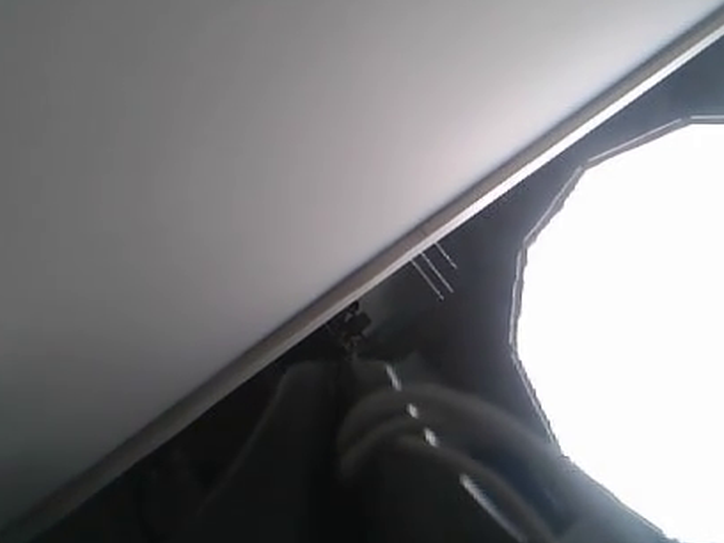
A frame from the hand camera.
**Question:** Work out which of the point at column 630, row 410 and the point at column 144, row 524 is closer to the camera.
**Answer:** The point at column 630, row 410

**Question:** How far is the point at column 645, row 329 from where the picture was taken? No need to be exact.
**Answer:** About 1.4 m

**Question:** If I'm looking through this camera, how far away is the point at column 270, row 222? No need to be exact.
**Answer:** About 1.1 m

